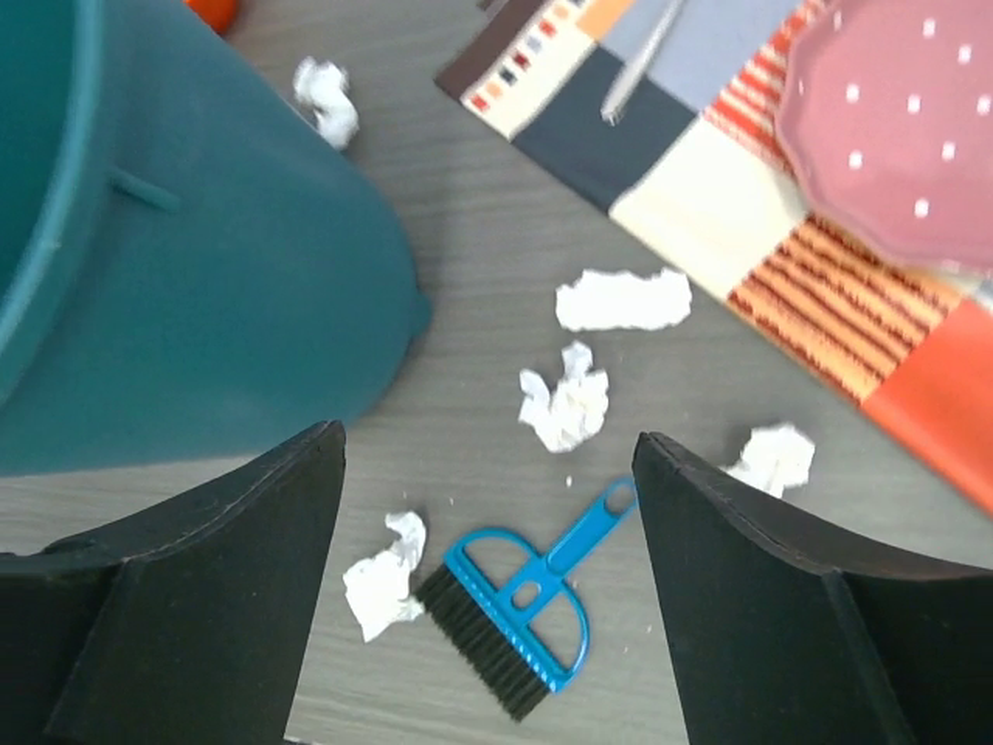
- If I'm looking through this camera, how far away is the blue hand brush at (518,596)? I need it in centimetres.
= 37.9
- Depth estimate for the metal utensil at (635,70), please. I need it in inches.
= 15.6
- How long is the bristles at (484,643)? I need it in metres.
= 0.099
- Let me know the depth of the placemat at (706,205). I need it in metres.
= 0.371
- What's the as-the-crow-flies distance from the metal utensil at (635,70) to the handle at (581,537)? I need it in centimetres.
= 30.3
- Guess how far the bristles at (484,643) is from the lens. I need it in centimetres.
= 37.8
